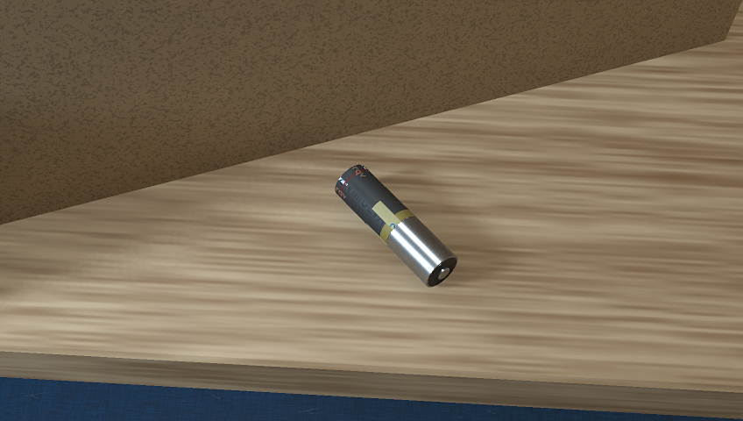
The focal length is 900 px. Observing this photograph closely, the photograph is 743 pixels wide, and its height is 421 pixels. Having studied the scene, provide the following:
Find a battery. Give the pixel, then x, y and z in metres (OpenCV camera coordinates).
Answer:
[396, 225], at (0.011, 0.007, 0.396)

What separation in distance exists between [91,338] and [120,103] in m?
0.100

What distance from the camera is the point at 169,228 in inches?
16.34

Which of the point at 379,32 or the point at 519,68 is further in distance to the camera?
the point at 519,68

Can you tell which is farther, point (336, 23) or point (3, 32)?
point (336, 23)

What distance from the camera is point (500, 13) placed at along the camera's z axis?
0.415 metres

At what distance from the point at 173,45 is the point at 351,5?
0.250ft

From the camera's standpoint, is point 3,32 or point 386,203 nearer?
point 3,32

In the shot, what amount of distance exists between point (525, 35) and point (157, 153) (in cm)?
18.2

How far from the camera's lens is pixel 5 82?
35.3cm

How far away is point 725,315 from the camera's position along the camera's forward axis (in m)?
0.390

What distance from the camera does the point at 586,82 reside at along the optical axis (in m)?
0.471

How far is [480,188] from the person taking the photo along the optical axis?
430 millimetres

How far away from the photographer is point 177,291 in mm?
395

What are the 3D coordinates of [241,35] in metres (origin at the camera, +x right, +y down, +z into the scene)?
(-0.054, -0.072, 0.374)

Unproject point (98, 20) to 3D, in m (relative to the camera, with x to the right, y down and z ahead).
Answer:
(-0.104, -0.072, 0.344)

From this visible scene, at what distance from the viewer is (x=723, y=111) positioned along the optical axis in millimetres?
460

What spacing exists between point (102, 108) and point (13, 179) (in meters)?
0.055
